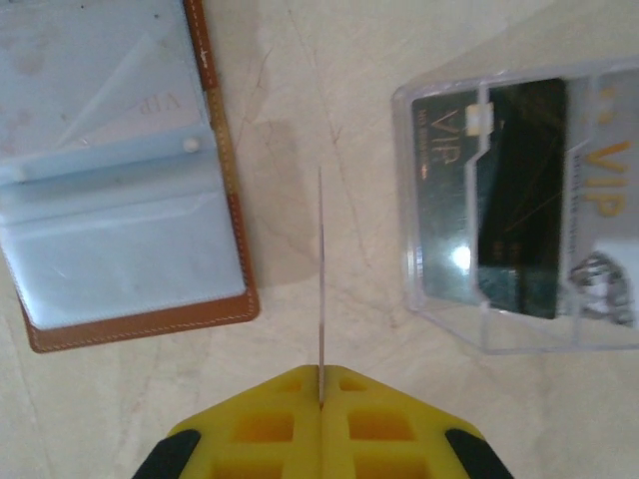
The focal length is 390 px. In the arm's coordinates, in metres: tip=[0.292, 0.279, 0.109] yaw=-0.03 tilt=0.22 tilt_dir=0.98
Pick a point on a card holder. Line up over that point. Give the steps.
Card holder: pixel (123, 235)
Going straight down, the gripper lands at: (295, 260)
Offset right in the image ≈ -0.073 m
Offset up in the image ≈ 0.019 m
Image right, in the arm's axes = (cos(yaw), sin(yaw)) = (cos(-0.03), sin(-0.03)) = (1.000, -0.030)
Image up, in the arm's axes = (-sin(yaw), cos(yaw)) = (0.030, 1.000)
Move = offset right × image right + offset up × image up = -0.073 × (1.000, -0.030) + 0.019 × (0.030, 1.000) = (-0.072, 0.021) m
Goal = tip + move = (0.292, 0.279) + (-0.072, 0.021) = (0.220, 0.300) m
Distance to move = √((-0.072)² + 0.021²) = 0.075 m
Already lined up (within 0.02 m)? 0.075 ≥ 0.02, so no
